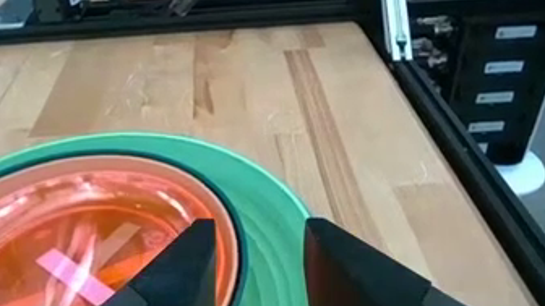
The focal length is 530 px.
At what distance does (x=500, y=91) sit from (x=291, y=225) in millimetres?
488

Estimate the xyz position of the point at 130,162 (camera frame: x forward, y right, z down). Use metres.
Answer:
(0.323, -0.090, 0.006)

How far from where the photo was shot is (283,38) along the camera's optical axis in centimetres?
58.9

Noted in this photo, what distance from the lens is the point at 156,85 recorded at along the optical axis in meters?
0.501

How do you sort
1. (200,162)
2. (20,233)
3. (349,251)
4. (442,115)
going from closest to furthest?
(349,251) → (20,233) → (200,162) → (442,115)

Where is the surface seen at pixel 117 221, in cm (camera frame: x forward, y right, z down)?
(29.2, -8.9, 3.9)

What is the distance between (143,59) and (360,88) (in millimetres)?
228

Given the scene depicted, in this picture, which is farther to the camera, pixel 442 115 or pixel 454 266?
pixel 442 115

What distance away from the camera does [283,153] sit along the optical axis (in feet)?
1.352

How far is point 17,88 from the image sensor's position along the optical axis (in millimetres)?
495

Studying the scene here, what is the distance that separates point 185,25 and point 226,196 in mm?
346

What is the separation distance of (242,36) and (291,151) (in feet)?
0.746

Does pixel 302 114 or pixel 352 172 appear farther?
pixel 302 114

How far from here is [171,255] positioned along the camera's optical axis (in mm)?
85

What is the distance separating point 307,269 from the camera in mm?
103

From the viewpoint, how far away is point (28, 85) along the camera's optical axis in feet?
1.646

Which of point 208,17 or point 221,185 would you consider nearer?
point 221,185

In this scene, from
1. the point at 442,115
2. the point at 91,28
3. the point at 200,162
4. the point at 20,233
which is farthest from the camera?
the point at 91,28

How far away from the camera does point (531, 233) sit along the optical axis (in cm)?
34.1

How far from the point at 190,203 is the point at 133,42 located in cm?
34.0

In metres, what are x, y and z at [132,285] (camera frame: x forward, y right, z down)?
(0.072, -0.020, 0.019)

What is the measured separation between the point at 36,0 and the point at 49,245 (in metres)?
0.388

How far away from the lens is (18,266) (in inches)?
10.53
